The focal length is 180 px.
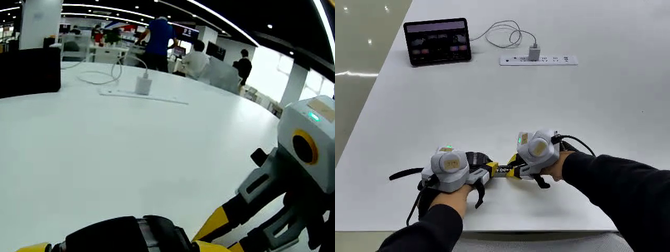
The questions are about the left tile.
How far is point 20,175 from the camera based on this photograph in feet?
0.487

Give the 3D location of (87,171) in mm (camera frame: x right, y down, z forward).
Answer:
(-98, 55, 197)

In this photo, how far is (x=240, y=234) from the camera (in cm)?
18.4

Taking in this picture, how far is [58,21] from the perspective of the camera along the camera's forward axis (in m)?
3.815

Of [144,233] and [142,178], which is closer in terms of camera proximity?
[144,233]

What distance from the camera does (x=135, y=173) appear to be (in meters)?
0.224

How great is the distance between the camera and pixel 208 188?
0.245 meters

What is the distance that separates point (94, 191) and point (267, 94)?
606.3 centimetres

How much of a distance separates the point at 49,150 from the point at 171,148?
0.198m

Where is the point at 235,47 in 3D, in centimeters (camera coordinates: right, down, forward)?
(269.0, -299.8, 590.9)

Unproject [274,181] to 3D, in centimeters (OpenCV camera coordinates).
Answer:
(10.7, 4.5, 14.3)

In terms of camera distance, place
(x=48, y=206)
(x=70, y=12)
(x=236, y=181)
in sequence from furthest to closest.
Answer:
1. (x=70, y=12)
2. (x=236, y=181)
3. (x=48, y=206)

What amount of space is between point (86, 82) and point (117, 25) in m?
6.334

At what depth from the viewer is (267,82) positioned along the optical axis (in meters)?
5.064

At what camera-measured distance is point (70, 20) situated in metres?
4.907

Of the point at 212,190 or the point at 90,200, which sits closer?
the point at 90,200

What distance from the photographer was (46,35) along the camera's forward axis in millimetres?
3736

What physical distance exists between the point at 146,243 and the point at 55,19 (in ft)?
18.992

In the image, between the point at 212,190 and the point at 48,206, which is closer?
the point at 48,206

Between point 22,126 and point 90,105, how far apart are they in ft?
0.551

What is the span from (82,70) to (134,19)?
6.247 m

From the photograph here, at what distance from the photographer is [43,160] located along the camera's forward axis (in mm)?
185

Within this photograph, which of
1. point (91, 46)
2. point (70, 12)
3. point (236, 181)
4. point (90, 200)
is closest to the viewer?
point (90, 200)
